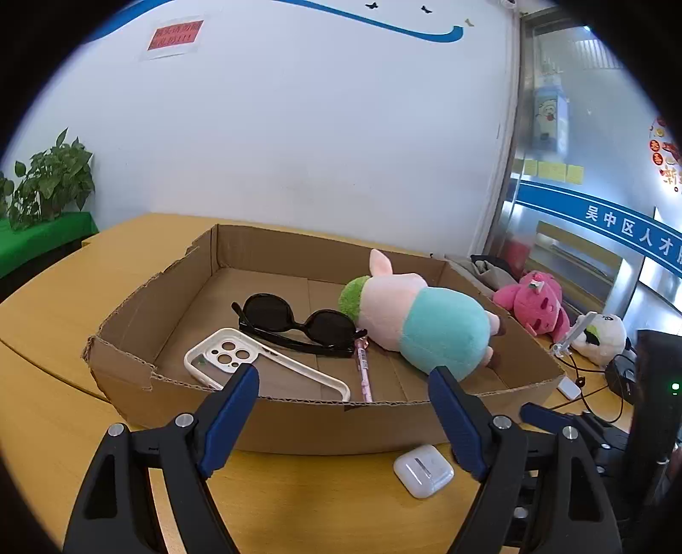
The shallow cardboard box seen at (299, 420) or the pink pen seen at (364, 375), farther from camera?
pink pen
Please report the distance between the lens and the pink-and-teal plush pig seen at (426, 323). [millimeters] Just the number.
260
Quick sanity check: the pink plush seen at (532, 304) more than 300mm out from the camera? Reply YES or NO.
YES.
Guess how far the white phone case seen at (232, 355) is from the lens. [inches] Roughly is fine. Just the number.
10
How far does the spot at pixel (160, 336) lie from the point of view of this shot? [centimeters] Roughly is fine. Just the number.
22
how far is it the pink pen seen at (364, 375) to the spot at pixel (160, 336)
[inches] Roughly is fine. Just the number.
9
